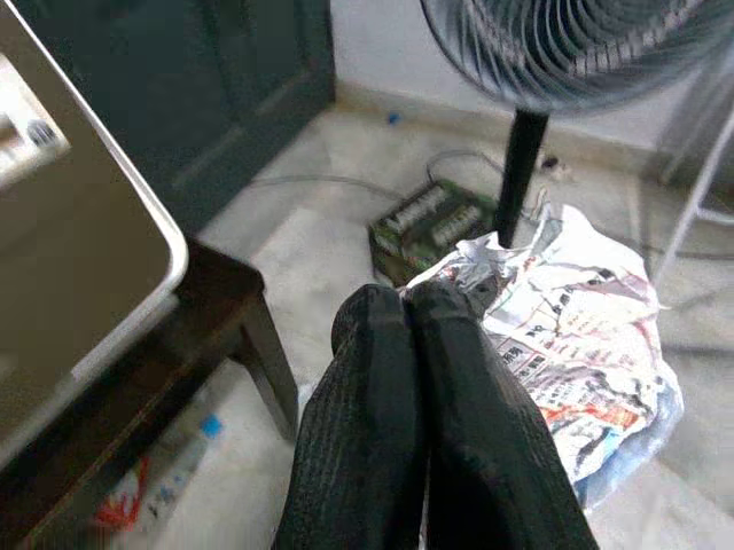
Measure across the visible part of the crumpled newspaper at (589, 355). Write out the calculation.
Physical span ≈ 6.3 cm
Opposite edges: (506, 250), (661, 446)
Span in pixels = sqrt((661 - 506)^2 + (446 - 250)^2) = 250 px
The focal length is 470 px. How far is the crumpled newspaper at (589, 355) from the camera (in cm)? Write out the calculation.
Distance = focal length * physical span / span in pixels = 470 * 6.3 / 250 = 11.8 cm
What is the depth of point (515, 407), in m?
0.063
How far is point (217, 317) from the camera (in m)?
0.428
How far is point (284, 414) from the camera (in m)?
0.664
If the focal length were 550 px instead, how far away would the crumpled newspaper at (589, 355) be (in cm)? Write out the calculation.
Distance = focal length * physical span / span in pixels = 550 * 6.3 / 250 = 13.9 cm
